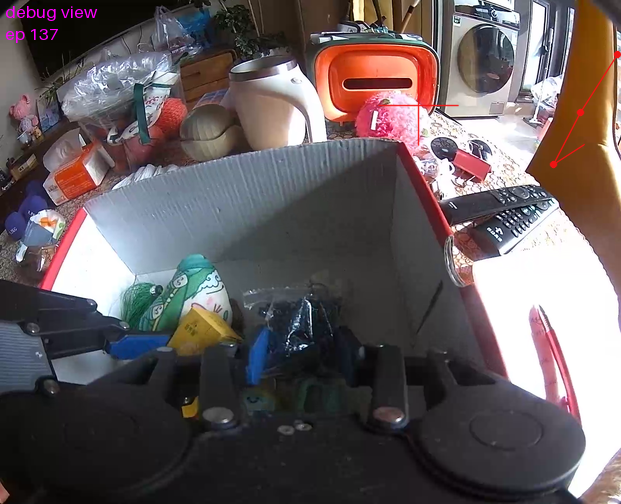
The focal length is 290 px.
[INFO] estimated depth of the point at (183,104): 18 inches
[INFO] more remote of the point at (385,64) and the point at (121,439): The point at (385,64)
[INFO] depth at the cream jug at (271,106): 12 inches
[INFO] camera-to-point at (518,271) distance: 9 inches
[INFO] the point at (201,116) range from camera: 14 inches
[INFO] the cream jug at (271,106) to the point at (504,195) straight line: 11 inches
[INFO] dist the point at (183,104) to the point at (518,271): 23 inches
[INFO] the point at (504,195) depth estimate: 10 inches
